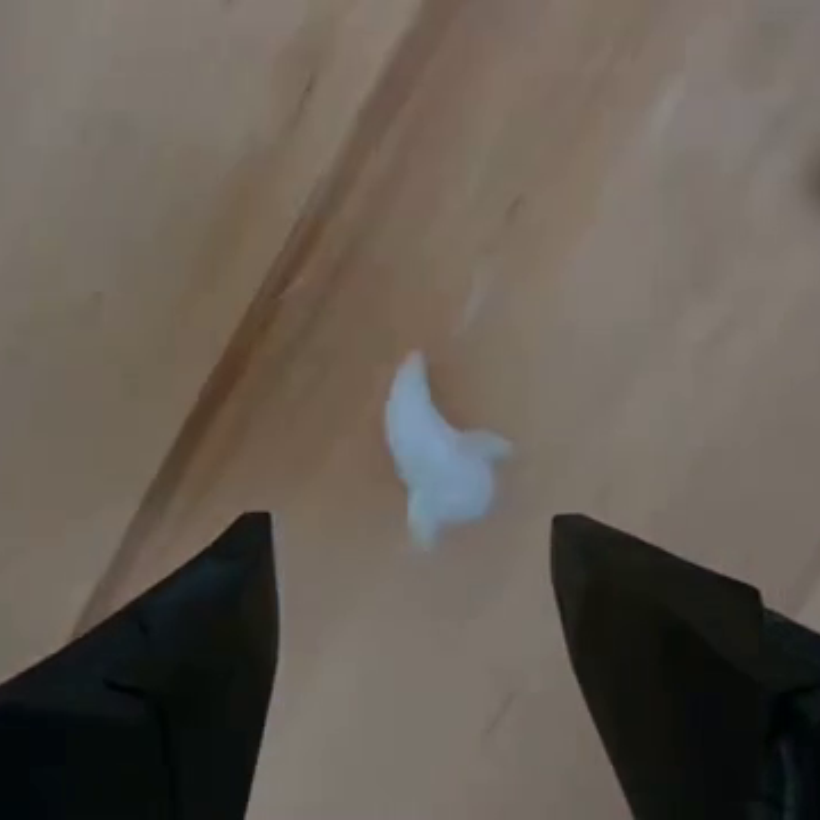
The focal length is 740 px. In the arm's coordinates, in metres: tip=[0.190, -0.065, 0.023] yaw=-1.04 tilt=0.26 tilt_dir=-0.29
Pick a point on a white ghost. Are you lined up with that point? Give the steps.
White ghost: pixel (445, 456)
Where the gripper would land: (382, 485)
Offset right in the image ~ 0.012 m
Offset up in the image ~ 0.006 m
Image right, in the arm's axes = (cos(yaw), sin(yaw)) = (cos(-1.04), sin(-1.04)) = (0.506, -0.862)
Image up, in the arm's axes = (-sin(yaw), cos(yaw)) = (0.862, 0.506)
Move = offset right * image right + offset up * image up = 0.012 * (0.506, -0.862) + 0.006 * (0.862, 0.506) = (0.011, -0.007) m
New position = tip + move = (0.190, -0.065) + (0.011, -0.007) = (0.201, -0.072) m
Length of the move = sqrt(0.011**2 + (-0.007)**2) = 0.013 m
Lined up (within 0.02 m)? 0.013 < 0.02, so yes
